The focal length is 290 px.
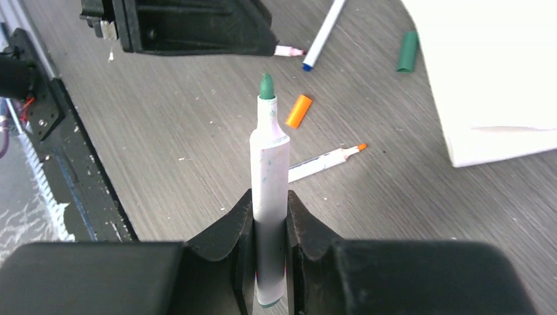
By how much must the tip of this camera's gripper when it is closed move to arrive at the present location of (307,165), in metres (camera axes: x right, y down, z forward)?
(0.032, -0.014, 0.109)

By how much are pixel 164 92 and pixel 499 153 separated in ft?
1.095

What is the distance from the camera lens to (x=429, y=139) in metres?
0.224

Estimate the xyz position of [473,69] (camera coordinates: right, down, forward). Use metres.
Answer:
(0.135, -0.063, 0.191)

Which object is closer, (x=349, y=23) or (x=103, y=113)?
(x=349, y=23)

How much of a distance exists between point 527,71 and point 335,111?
131mm

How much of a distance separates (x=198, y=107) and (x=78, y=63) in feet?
0.787

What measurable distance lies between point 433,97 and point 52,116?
1.647ft

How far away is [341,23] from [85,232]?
0.415 m

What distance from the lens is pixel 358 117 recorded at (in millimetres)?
247

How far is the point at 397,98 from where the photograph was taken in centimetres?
23.4

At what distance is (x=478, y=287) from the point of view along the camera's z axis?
3.0 centimetres

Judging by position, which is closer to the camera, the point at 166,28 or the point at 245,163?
the point at 166,28

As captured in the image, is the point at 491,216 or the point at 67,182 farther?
the point at 67,182

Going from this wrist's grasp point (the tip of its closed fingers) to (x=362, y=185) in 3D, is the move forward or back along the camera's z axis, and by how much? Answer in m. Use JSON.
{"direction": "forward", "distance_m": 0.095}

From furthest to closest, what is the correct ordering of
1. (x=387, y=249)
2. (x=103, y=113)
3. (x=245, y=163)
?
(x=103, y=113) > (x=245, y=163) > (x=387, y=249)

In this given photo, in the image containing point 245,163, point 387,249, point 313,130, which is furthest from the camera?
point 245,163

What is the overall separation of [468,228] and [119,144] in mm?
392

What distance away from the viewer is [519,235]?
19.9 cm

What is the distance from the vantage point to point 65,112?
1.383ft

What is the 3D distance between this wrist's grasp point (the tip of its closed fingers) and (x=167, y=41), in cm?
10.2

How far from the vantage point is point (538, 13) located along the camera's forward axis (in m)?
0.175

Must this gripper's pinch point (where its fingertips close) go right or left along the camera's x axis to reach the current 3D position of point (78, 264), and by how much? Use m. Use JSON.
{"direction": "left", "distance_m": 0.020}

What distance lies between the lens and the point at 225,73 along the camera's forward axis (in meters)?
0.305

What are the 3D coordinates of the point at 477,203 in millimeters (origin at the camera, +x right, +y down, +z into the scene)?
(151, 32, 210)

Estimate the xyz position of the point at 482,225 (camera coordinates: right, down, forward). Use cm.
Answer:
(15.4, 4.8, 20.8)

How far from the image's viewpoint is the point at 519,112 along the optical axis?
0.177 metres
